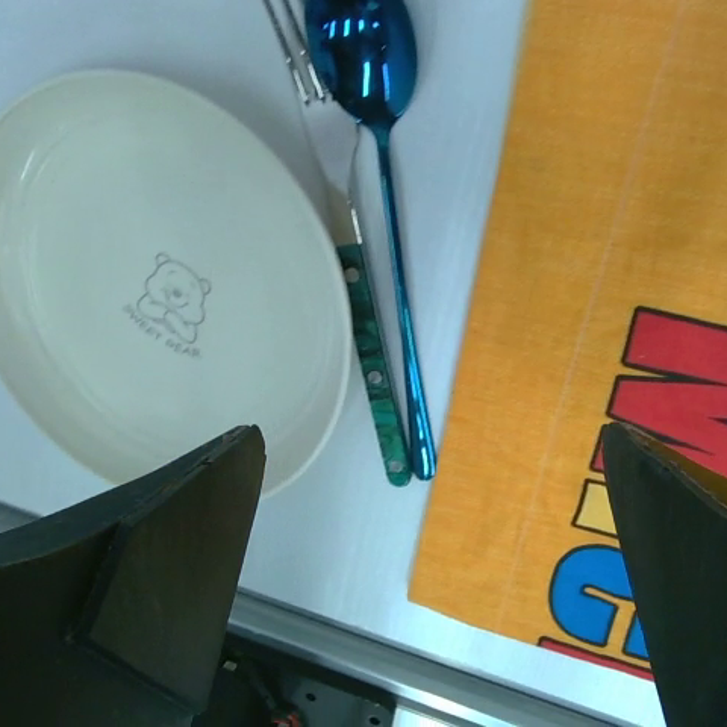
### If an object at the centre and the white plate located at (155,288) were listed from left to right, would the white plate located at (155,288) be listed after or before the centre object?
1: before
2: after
1

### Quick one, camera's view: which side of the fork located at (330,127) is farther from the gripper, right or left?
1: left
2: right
1

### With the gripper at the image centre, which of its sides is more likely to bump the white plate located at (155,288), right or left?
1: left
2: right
1

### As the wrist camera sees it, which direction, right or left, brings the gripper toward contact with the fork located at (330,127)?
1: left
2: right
1

